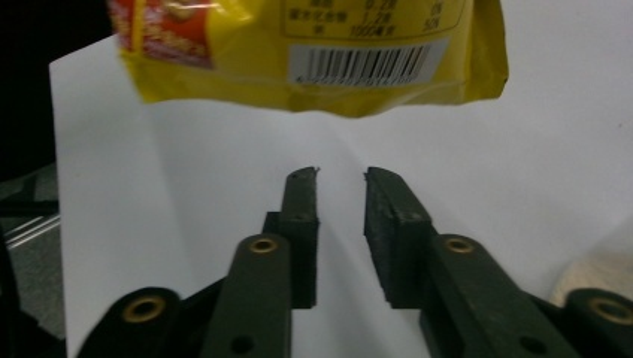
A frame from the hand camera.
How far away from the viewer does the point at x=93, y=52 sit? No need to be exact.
approximately 12 inches

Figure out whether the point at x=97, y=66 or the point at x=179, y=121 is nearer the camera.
the point at x=179, y=121

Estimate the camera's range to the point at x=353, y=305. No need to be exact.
approximately 5 inches

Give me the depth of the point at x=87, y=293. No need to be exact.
approximately 6 inches

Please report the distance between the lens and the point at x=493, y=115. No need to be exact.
approximately 7 inches

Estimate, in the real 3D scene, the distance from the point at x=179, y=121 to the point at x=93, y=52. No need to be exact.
approximately 6 inches

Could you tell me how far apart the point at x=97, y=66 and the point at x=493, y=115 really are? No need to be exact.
approximately 12 inches

